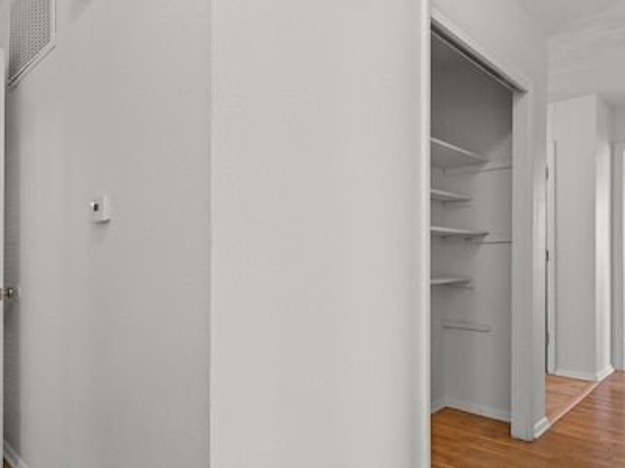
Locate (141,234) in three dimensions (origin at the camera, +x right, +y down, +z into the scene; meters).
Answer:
(-0.52, 0.00, 1.41)

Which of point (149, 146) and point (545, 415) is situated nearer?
point (149, 146)

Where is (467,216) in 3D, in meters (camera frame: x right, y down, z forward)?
(1.07, -0.11, 3.60)

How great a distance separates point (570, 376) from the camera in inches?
183

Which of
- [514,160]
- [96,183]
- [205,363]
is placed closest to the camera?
[205,363]

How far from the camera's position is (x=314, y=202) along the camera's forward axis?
58.9 inches

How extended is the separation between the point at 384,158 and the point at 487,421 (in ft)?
7.53

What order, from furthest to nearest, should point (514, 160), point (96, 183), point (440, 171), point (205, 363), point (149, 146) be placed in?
1. point (440, 171)
2. point (514, 160)
3. point (96, 183)
4. point (149, 146)
5. point (205, 363)

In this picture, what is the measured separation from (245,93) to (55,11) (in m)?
1.30

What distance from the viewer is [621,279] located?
498 centimetres

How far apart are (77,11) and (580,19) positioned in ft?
9.82

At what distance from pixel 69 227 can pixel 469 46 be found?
2.01 m

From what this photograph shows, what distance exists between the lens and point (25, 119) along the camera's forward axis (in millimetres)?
2245

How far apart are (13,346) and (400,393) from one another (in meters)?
1.94

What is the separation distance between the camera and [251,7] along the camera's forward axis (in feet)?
4.33

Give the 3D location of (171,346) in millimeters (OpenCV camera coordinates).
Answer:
(-394, 315, 1289)

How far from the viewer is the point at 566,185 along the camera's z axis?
475cm

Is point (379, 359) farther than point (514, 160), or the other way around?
point (514, 160)

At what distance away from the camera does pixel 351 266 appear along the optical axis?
5.38 feet

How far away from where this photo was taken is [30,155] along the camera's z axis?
2.18m

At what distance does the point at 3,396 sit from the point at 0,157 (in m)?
1.26

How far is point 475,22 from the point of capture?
2551 mm

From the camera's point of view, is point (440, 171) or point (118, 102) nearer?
point (118, 102)
